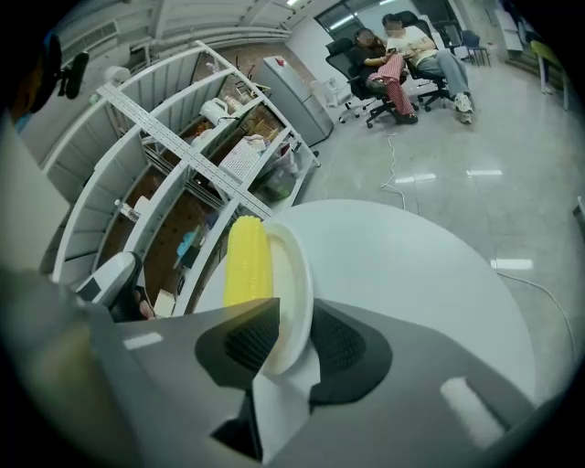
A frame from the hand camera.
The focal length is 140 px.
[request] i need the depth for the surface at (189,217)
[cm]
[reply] Its depth is about 115.8 cm.
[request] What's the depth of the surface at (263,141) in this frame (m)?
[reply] Its depth is about 1.022 m.
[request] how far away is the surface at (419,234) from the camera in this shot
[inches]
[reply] Roughly 3.0 in from the viewpoint.
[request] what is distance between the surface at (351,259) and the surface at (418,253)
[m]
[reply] Looks like 0.049 m.
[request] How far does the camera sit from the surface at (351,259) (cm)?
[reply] Estimated at 10.5 cm.
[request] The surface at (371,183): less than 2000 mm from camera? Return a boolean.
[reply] True
